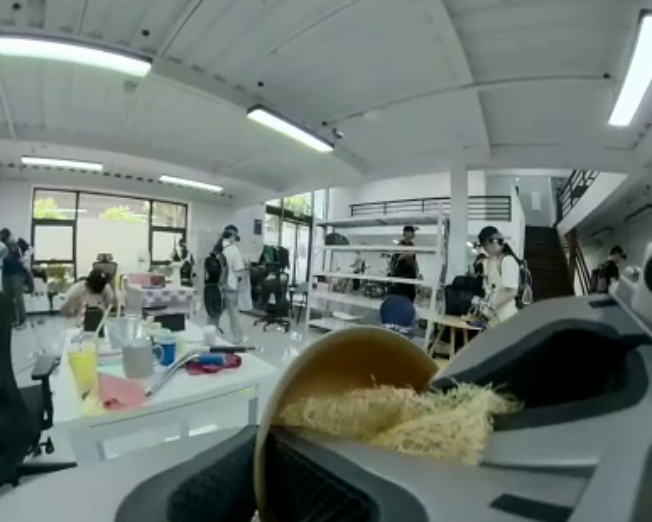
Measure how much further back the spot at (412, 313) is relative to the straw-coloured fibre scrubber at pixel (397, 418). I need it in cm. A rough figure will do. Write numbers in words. Two hundred ninety-three centimetres
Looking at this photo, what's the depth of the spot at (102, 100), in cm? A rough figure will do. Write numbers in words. One hundred eighty-nine centimetres
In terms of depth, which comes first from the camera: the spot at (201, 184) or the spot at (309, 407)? The spot at (309, 407)
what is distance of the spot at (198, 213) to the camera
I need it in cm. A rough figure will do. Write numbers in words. Four hundred seventy-four centimetres
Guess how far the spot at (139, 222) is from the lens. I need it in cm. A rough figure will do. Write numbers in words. Four hundred six centimetres
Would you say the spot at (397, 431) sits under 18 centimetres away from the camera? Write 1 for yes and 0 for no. 1
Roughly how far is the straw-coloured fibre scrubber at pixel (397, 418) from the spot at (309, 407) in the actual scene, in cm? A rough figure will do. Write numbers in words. Three centimetres
